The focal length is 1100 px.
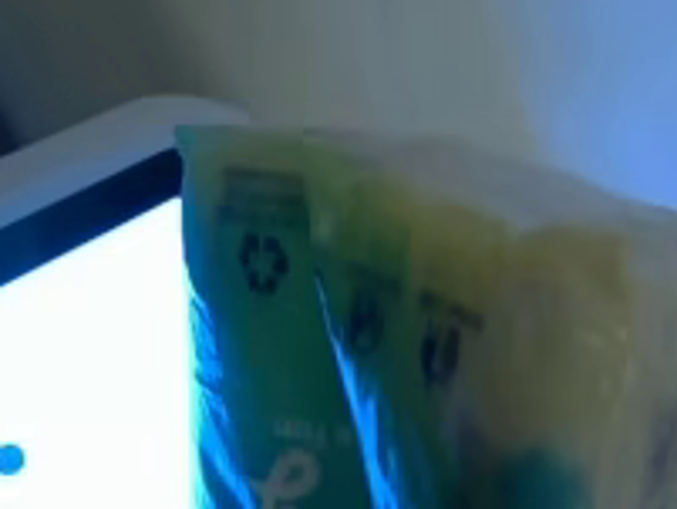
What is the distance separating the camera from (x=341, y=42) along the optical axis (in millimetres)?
208

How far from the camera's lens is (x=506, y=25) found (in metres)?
0.190

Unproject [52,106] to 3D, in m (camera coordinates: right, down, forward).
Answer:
(-0.059, -0.031, 0.249)

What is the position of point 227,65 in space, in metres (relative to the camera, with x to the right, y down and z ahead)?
(-0.020, -0.036, 0.223)

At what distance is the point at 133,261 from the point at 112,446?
2.6cm

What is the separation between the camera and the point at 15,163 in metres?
0.156

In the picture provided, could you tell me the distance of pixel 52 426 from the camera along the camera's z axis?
15.2 cm

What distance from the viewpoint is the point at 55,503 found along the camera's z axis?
5.94 inches

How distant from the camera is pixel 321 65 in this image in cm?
21.2

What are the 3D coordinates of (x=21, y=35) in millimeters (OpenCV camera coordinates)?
(-64, -44, 245)

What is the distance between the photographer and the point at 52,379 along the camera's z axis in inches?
6.00

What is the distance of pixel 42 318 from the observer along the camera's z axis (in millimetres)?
153

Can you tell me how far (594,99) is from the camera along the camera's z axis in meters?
0.187
